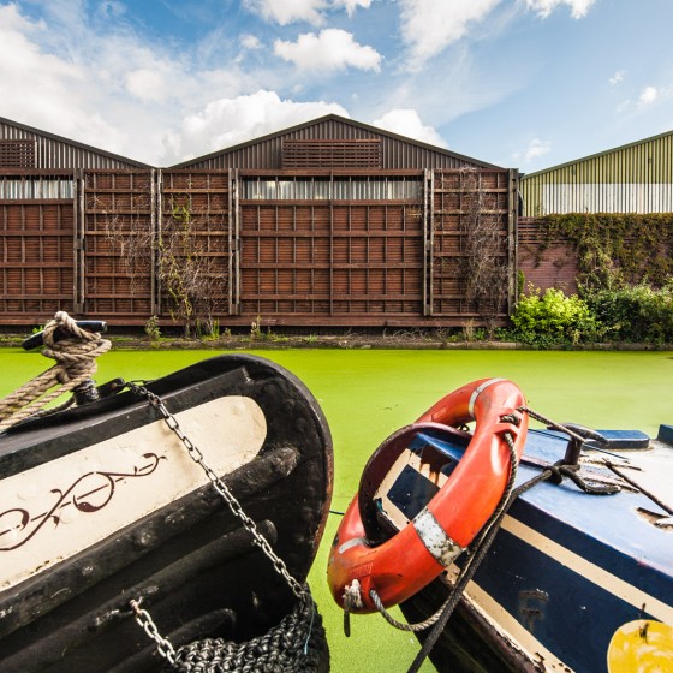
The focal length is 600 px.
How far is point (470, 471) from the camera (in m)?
1.56
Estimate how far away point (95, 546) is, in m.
1.58
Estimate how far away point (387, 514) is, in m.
1.74
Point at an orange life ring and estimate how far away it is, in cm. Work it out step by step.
Pixel: (445, 506)
Endpoints: (351, 609), (517, 388)
Apparent size = sqrt((517 - 351)**2 + (609 - 388)**2) = 276 px
Physical size ~ 72.0 cm
Depth = focal length * physical size / apparent size = 600 * 72.0 / 276 = 156.5 cm
